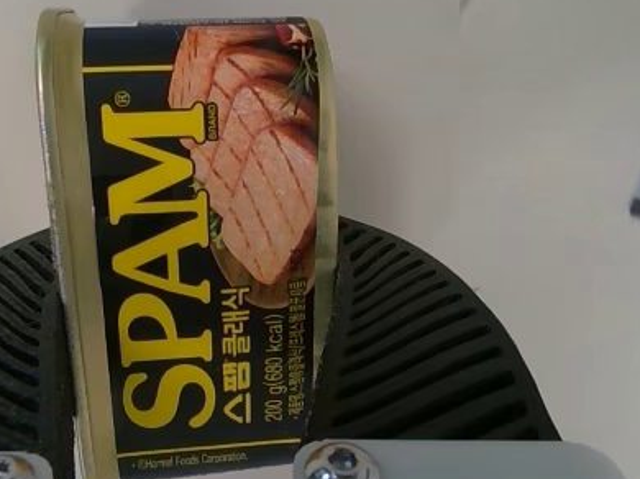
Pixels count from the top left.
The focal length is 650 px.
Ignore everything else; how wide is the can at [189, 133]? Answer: about 45 millimetres
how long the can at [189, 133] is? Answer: about 76 millimetres
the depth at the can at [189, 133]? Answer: about 99 millimetres
